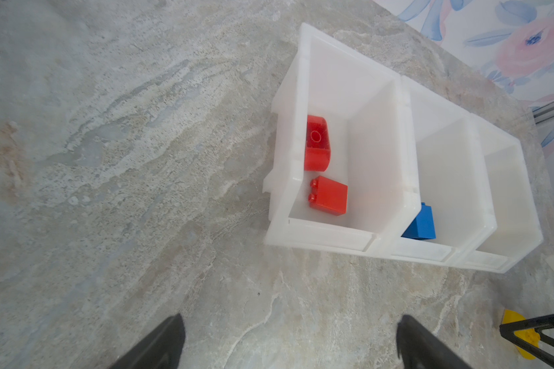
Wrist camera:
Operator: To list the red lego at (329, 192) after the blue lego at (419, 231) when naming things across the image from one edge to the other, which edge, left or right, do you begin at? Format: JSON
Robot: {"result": "right"}
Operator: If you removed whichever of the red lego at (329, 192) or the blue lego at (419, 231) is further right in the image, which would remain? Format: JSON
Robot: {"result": "the red lego"}
